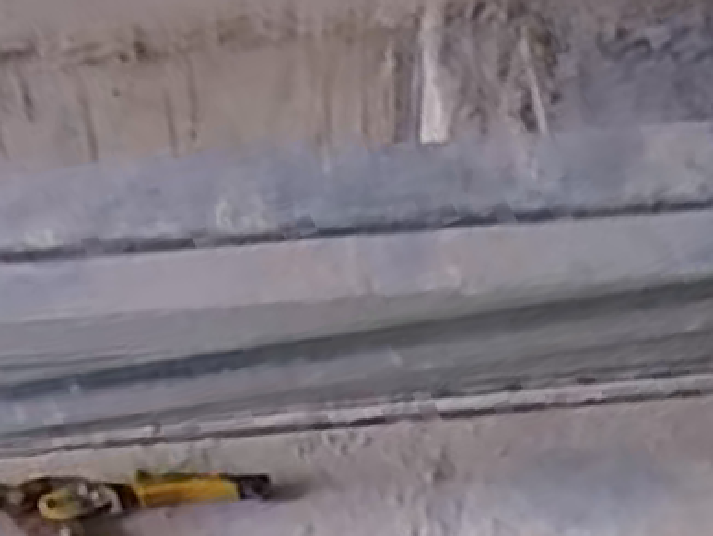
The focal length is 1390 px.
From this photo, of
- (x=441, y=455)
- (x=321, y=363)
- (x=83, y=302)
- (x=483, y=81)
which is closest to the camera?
(x=321, y=363)

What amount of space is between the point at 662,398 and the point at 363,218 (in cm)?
33.6

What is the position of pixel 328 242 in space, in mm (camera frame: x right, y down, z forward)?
(-26, -24, 1296)

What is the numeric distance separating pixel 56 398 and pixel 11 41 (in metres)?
1.003

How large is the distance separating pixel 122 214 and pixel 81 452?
0.282 metres

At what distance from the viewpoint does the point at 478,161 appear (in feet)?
4.323

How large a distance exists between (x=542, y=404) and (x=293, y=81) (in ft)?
3.142

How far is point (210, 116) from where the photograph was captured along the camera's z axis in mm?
2033

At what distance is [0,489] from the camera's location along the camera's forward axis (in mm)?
1076

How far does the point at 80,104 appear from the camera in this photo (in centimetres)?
201.1

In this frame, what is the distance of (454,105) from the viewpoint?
6.080 feet

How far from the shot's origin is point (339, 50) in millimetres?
1953

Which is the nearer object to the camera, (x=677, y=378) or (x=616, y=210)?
(x=677, y=378)

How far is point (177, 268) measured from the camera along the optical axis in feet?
4.174

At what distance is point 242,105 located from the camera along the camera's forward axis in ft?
6.611

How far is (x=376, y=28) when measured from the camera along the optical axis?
1.921 m

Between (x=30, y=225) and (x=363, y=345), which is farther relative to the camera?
(x=30, y=225)

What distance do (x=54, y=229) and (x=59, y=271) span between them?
2.01 inches

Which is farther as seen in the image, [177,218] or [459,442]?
[177,218]

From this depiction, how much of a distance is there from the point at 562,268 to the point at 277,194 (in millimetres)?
275

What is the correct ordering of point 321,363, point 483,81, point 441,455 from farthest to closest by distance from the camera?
point 483,81
point 441,455
point 321,363

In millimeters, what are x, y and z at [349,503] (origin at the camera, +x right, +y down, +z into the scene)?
(-6, 183, 1084)

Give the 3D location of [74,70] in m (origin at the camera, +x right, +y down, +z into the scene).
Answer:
(-0.396, -0.277, 1.961)
